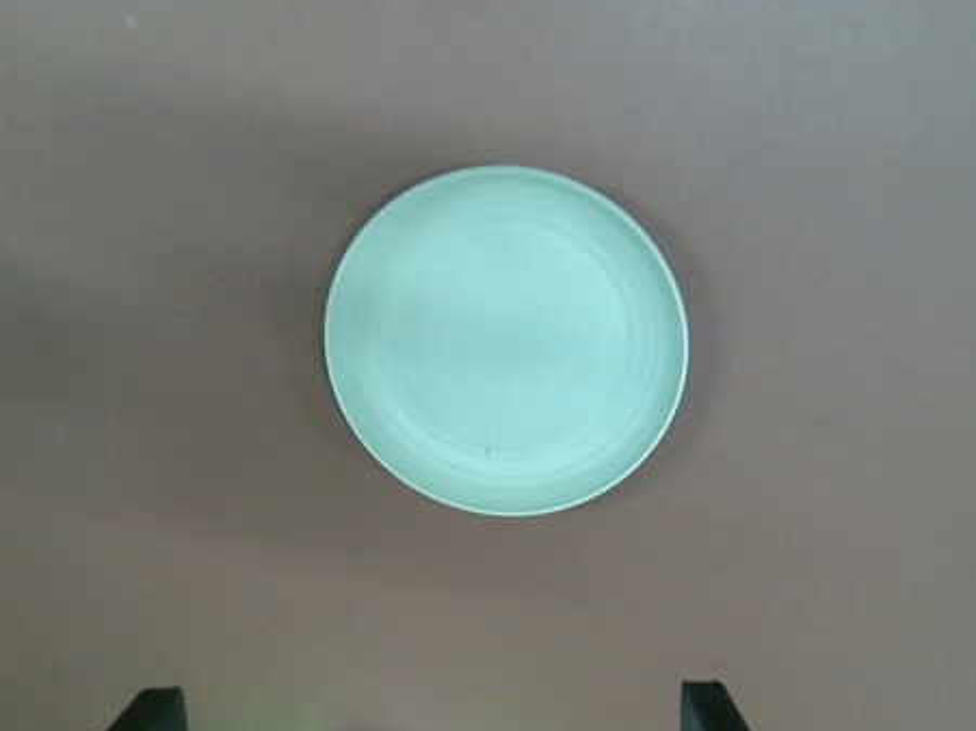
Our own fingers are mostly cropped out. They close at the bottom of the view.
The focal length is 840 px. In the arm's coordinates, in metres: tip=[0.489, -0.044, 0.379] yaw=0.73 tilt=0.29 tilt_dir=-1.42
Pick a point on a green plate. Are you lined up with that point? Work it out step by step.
Green plate: at (507, 338)
Where the gripper would land: (566, 277)
Error right in the image ~ -0.037 m
Error up in the image ~ -0.041 m
Image right, in the arm's axes = (cos(yaw), sin(yaw)) = (cos(0.73), sin(0.73)) = (0.745, 0.667)
Image up, in the arm's axes = (-sin(yaw), cos(yaw)) = (-0.667, 0.745)
Move = error right * image right + error up * image up = -0.037 * (0.745, 0.667) + (-0.041) * (-0.667, 0.745) = (0.000, -0.055) m
Target = tip + move = (0.489, -0.044) + (0.000, -0.055) = (0.489, -0.099) m
Distance to move = sqrt(0.000**2 + (-0.055)**2) = 0.055 m
Lined up (within 0.02 m)? 0.055 >= 0.02, so no
